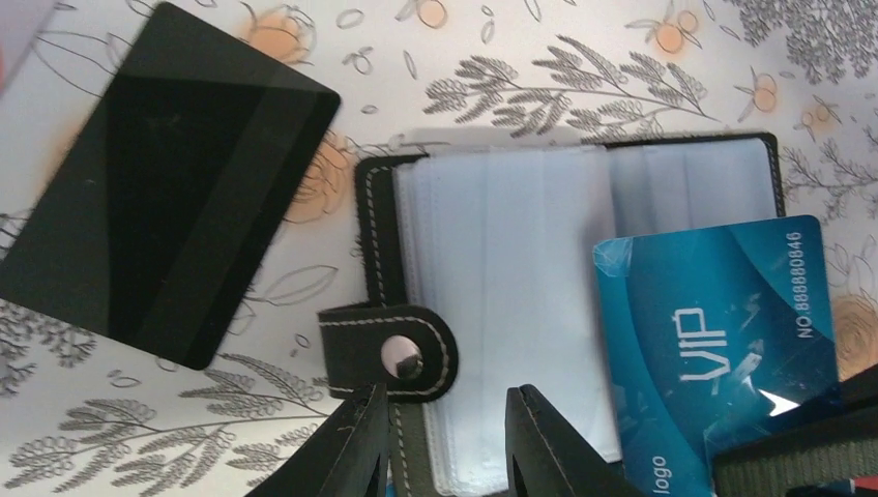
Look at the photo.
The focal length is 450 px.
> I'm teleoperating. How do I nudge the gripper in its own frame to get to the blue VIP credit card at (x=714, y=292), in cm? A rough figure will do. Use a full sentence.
The end effector reaches the blue VIP credit card at (x=714, y=292) with its fingertips after moving 7 cm to the right, 1 cm up and 3 cm forward.
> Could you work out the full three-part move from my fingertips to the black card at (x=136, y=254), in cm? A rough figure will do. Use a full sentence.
Relative to the gripper's fingertips, the black card at (x=136, y=254) is positioned 8 cm to the left, 2 cm up and 3 cm forward.
